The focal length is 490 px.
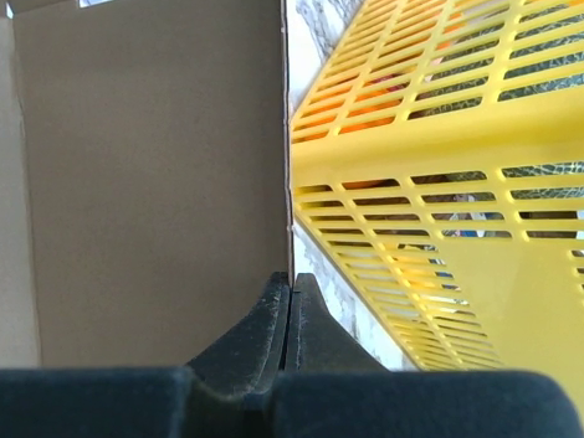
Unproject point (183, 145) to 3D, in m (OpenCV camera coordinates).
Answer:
(-0.035, -0.024, 0.162)

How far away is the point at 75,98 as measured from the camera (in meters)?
0.175

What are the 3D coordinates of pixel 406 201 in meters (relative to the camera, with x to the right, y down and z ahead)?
(0.066, -0.010, 0.276)

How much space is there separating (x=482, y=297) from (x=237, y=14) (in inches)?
9.57

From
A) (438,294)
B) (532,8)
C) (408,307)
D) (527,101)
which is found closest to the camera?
(527,101)

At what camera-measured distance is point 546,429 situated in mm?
31

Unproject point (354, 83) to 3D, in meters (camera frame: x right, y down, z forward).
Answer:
(0.041, -0.088, 0.317)

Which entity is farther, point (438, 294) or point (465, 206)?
point (438, 294)

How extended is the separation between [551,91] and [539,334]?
18.4 centimetres

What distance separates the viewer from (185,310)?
0.546ft

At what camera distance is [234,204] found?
158mm

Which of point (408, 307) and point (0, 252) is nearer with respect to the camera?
point (0, 252)

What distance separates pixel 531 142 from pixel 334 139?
0.380 feet

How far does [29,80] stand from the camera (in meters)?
0.183

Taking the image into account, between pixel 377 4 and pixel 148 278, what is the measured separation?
1.073 feet

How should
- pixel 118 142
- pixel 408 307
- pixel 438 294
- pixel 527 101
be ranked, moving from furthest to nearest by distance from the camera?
pixel 408 307 > pixel 438 294 > pixel 527 101 > pixel 118 142

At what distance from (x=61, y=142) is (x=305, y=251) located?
0.221m

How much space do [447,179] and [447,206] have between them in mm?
16

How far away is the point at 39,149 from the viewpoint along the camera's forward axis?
0.602 feet

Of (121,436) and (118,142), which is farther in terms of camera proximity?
(118,142)

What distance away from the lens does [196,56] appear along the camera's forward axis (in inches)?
6.20

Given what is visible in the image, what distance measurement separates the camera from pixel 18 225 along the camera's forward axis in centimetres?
18.8

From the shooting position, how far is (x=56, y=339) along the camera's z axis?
0.615 feet
